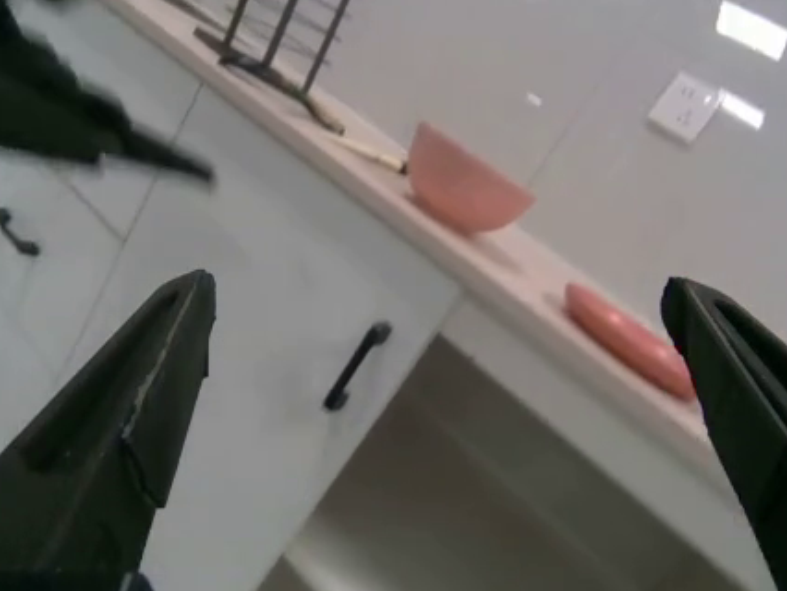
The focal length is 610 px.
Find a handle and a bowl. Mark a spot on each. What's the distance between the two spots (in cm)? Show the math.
Handle: at (377, 335), depth: about 57.2 cm
Bowl: at (464, 194), depth: about 59.0 cm
Offset in the image plane: about 15.9 cm
Depth offset = 59.0 - 57.2 = 1.8 cm
Distance = sqrt(offset in the image plane^2 + depth offset^2) = sqrt(15.9^2 + 1.8^2) = 16.0 cm
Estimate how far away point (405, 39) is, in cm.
122.1
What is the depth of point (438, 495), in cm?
96.0
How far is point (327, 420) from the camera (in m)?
0.61
